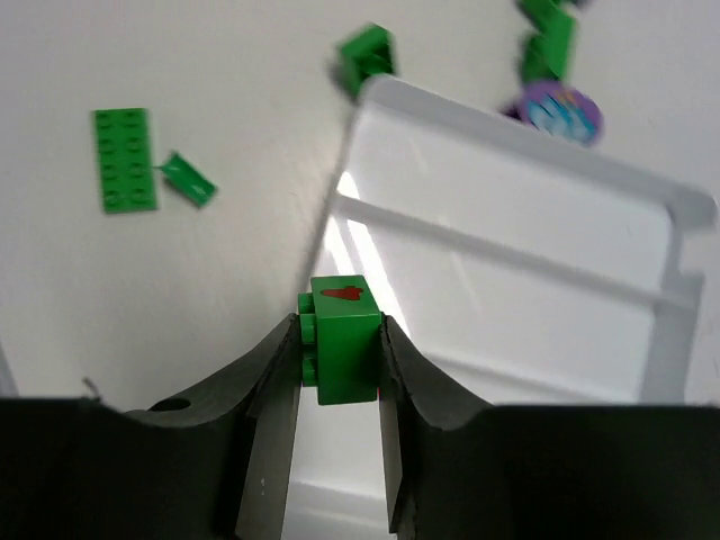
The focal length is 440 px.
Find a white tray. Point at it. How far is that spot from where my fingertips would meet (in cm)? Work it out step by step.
Where the fingertips would meet: at (341, 325), depth: about 14.9 cm
White tray: at (521, 252), depth: about 31.7 cm
Forward = object depth - fingertip depth = 31.7 - 14.9 = 16.8 cm
Right of the fingertips: about 12.2 cm
Down from the fingertips: about -3.4 cm
Total distance = sqrt(forward^2 + right^2 + down^2) = sqrt(16.8^2 + 12.2^2 + (-3.4)^2) = 21.0 cm
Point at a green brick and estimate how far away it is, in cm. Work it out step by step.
Location: (341, 360)
Edges: (337, 277), (346, 401)
Span in pixels = sqrt((346 - 337)^2 + (401 - 277)^2) = 124 px
Real span: about 4.1 cm
Distance = focal length * real span / span in pixels = 440 * 4.1 / 124 = 14.5 cm
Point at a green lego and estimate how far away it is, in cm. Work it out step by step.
Location: (120, 128)
Edges: (119, 109), (129, 211)
Span in pixels = sqrt((129 - 119)^2 + (211 - 109)^2) = 102 px
Real span: about 6.5 cm
Distance = focal length * real span / span in pixels = 440 * 6.5 / 102 = 28.0 cm
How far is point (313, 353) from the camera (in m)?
0.137
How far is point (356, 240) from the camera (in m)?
0.298
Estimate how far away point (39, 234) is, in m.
0.269
